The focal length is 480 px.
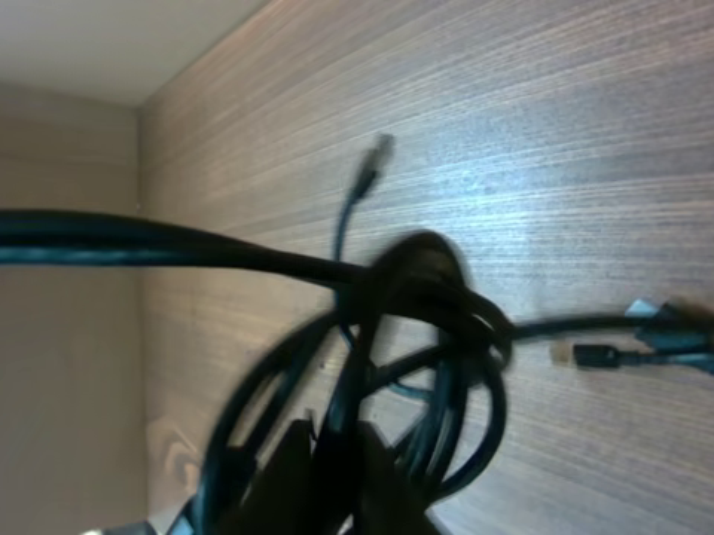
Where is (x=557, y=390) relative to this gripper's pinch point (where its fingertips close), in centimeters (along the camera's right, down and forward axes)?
(12.1, 3.7, 19.0)

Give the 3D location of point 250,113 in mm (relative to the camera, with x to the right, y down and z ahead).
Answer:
(-123, -177, 549)

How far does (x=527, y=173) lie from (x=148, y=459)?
0.891 meters

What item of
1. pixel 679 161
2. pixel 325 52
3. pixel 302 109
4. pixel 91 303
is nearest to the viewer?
pixel 679 161

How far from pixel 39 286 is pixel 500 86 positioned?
0.792 metres

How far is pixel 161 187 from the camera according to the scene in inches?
30.99

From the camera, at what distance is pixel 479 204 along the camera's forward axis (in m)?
0.320

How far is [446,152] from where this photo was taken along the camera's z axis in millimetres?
339

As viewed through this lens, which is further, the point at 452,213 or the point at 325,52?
the point at 325,52

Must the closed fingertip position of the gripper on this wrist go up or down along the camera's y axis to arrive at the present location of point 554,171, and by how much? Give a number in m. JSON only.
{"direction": "up", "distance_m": 0.090}

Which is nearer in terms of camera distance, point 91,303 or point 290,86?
point 290,86

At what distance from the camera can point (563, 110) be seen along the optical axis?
0.276 m

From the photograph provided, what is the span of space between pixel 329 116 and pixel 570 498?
34.5cm

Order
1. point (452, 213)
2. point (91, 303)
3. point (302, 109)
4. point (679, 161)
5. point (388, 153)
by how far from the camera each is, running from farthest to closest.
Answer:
point (91, 303)
point (302, 109)
point (388, 153)
point (452, 213)
point (679, 161)

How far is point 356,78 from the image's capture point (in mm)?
409

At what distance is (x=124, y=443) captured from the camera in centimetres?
87.1

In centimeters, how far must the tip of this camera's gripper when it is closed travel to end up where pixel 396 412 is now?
30.2

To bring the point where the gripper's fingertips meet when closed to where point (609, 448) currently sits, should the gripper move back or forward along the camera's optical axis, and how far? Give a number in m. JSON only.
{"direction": "forward", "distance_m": 0.169}

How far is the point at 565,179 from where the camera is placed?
27.7 cm

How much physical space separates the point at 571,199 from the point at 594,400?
4.38 inches

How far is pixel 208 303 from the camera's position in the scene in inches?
25.79

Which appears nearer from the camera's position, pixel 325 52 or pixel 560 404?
pixel 560 404

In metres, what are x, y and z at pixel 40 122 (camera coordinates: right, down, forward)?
(-0.527, -0.242, 0.773)

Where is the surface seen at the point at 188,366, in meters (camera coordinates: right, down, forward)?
(-0.257, 0.150, 0.722)

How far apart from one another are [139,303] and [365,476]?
35.85 inches

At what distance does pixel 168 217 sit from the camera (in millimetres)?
763
